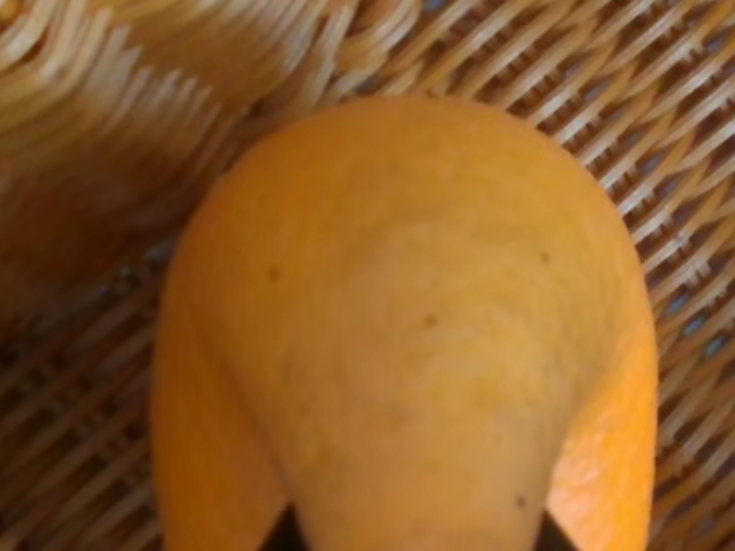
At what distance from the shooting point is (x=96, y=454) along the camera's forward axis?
0.16m

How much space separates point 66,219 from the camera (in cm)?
14.0

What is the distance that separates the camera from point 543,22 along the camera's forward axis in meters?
0.17

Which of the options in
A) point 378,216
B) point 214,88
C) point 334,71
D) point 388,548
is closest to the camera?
point 388,548

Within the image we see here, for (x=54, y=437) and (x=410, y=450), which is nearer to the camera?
(x=410, y=450)

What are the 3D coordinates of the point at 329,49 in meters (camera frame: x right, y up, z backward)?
(-0.006, 0.034, -0.155)

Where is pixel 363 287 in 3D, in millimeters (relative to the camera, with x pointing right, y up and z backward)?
(0, -1, -101)

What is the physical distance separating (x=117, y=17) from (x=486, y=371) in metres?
0.06

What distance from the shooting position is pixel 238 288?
0.358ft

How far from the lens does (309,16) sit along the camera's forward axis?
0.470 feet

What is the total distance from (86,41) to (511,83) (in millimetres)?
80

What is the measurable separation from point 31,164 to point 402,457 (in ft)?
0.21

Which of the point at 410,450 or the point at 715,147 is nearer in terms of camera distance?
the point at 410,450

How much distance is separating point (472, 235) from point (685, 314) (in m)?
0.09

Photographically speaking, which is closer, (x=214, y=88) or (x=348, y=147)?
(x=348, y=147)

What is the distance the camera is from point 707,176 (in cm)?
17.7

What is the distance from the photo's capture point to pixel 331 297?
101 mm

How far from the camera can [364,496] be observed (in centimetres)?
8.9

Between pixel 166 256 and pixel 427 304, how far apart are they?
7.5 cm

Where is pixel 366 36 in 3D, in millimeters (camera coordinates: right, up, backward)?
(0, 37, -159)

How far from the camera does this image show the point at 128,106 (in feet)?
0.42

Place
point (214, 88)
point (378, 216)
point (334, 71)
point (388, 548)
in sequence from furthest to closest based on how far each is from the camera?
1. point (334, 71)
2. point (214, 88)
3. point (378, 216)
4. point (388, 548)
